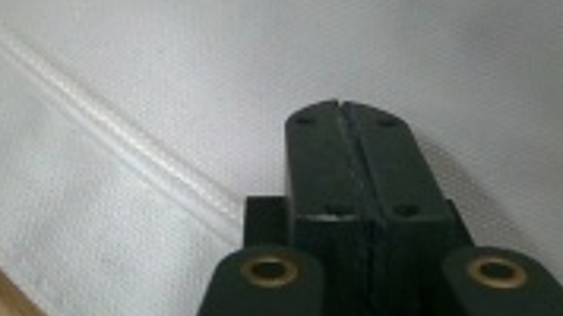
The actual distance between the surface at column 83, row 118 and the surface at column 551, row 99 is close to 9.3cm.
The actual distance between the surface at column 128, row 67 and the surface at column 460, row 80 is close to 7.2cm.
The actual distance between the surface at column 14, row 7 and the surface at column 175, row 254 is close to 7.9cm.
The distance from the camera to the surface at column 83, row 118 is 14.6cm.
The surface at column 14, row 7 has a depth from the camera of 16.2cm.
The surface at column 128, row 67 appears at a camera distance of 15.3cm.
